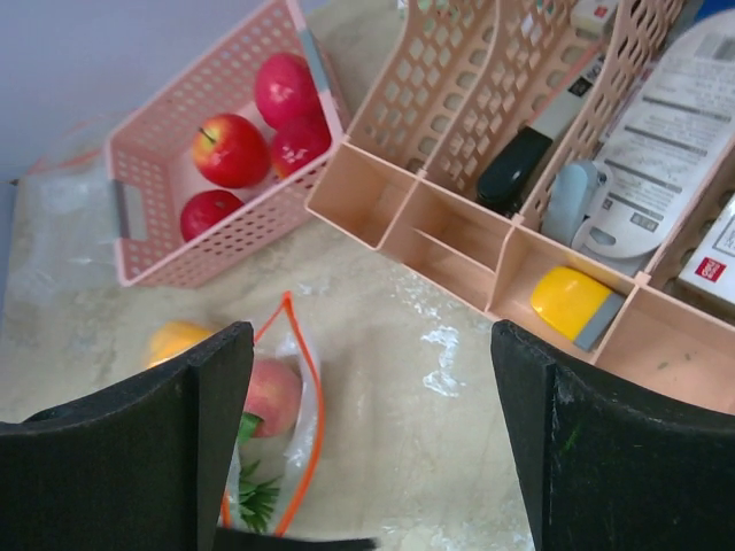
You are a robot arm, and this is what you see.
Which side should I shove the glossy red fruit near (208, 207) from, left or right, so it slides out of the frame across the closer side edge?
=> Right.
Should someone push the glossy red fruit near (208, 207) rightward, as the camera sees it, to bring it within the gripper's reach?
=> Yes.
